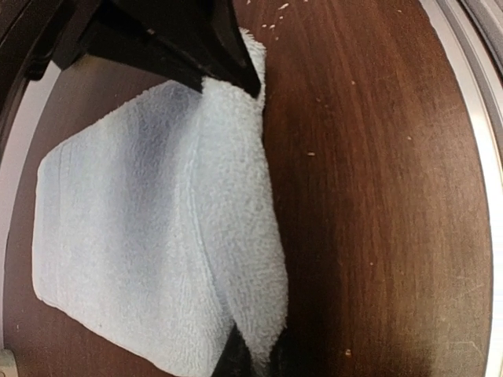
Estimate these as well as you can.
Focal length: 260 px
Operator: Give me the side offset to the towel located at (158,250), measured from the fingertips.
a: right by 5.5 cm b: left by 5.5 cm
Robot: b
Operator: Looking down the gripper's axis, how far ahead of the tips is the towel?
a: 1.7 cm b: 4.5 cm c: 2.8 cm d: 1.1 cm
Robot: b
